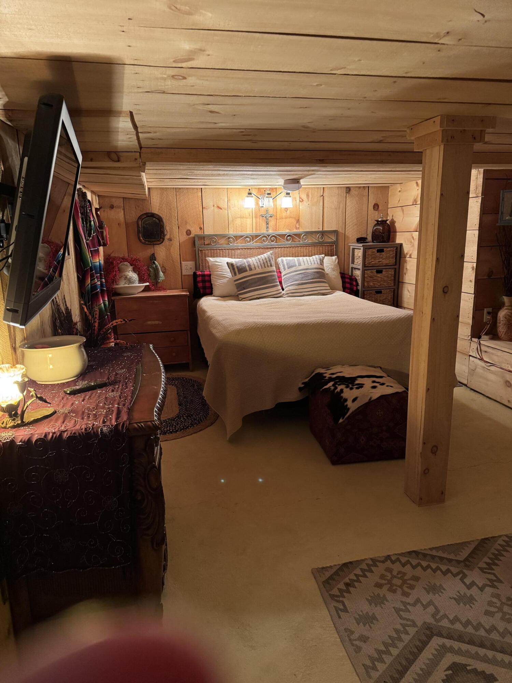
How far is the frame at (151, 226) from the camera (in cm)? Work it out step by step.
Opposite edges: (151, 212), (151, 245)
True size ≈ 33.6 cm
Size in the image = 245 − 212 = 33 px
Focal length ≈ 470 px
Depth = focal length × true size / size in the image = 470 × 33.6 / 33 = 478.5 cm
